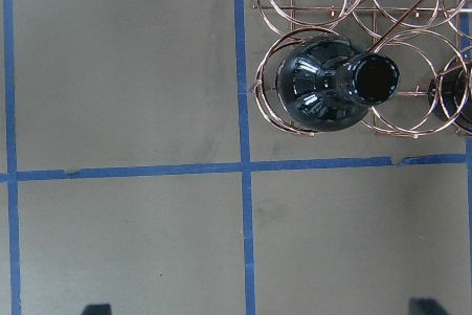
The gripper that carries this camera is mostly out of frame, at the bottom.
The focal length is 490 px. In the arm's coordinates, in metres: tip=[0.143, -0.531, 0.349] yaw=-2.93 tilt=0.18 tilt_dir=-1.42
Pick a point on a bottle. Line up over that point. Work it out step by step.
Bottle: pixel (329, 81)
Going straight down, the gripper lands at: (231, 212)
Offset right in the picture ~ 0.060 m
Offset up in the picture ~ 0.101 m
Picture right, in the arm's axes = (cos(yaw), sin(yaw)) = (cos(-2.93), sin(-2.93)) = (-0.978, -0.210)
Picture up, in the arm's axes = (-sin(yaw), cos(yaw)) = (0.210, -0.978)
Move = offset right * picture right + offset up * picture up = 0.060 * (-0.978, -0.210) + 0.101 * (0.210, -0.978) = (-0.037, -0.111) m
New position = tip + move = (0.143, -0.531) + (-0.037, -0.111) = (0.106, -0.642) m
Distance to move = sqrt((-0.037)**2 + (-0.111)**2) = 0.117 m
Lined up before the move (within 0.02 m)? 0.117 >= 0.02, so no
